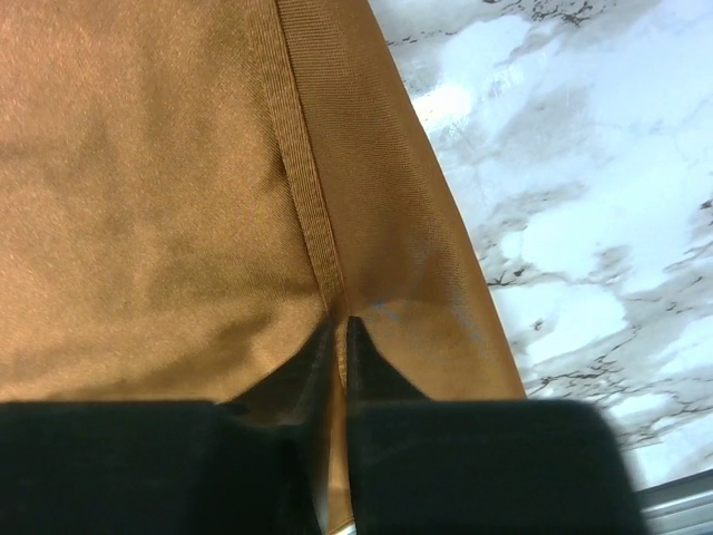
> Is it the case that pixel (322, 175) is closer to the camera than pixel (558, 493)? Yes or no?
no
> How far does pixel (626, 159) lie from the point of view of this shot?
13.6 centimetres
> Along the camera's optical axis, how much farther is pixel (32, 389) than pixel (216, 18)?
6.5 centimetres
